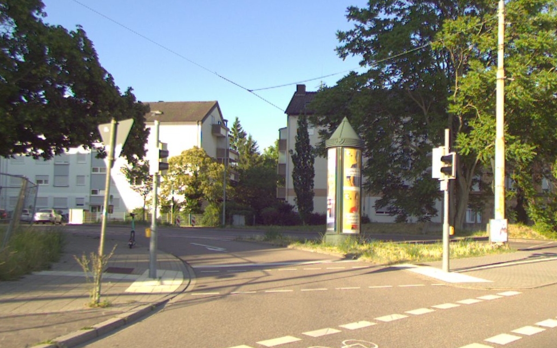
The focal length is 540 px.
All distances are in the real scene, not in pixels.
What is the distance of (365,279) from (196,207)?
50802 mm

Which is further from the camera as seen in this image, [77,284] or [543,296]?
[77,284]

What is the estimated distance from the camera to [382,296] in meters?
9.19

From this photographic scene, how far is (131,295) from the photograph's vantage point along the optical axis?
9.41 metres

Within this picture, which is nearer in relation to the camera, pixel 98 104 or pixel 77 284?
pixel 77 284

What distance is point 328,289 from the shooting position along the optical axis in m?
10.2

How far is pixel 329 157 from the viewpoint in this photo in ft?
75.1

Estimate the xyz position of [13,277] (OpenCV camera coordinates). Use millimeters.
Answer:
(-4991, 1907, 10303)

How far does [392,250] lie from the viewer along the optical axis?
748 inches

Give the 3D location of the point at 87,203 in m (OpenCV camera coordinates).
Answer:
(-23.96, 3.60, 68.73)

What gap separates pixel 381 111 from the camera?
44.2m

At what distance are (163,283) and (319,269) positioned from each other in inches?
173

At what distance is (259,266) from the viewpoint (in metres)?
15.1

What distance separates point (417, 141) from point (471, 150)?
436 inches

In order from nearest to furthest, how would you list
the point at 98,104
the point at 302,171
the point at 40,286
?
the point at 40,286 → the point at 98,104 → the point at 302,171

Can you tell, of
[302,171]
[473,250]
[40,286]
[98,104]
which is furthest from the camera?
[302,171]

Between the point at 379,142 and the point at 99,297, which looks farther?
the point at 379,142

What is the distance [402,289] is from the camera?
10.0 meters

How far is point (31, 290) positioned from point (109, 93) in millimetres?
13479

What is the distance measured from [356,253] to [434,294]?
322 inches

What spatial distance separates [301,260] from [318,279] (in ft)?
14.8

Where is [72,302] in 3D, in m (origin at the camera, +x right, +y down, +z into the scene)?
(-3.17, 1.91, 8.34)

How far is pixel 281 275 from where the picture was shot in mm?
12858
